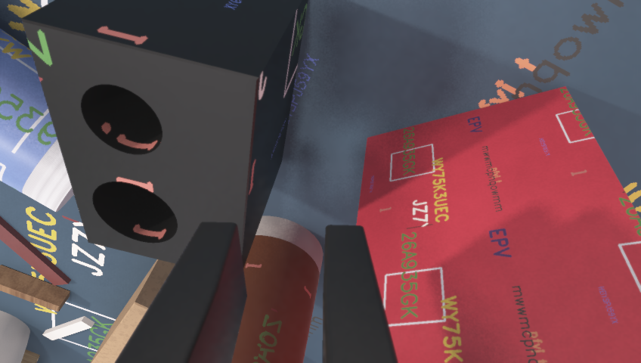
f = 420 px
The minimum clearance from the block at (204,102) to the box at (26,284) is 20.6 cm.
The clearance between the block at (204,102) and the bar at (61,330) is 24.0 cm.
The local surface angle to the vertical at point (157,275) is 0 degrees.
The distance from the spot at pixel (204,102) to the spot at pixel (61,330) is 37.1 cm.
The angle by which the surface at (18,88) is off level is 71 degrees.
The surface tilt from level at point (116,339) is 0 degrees.
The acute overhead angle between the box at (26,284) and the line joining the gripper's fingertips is 27 degrees.
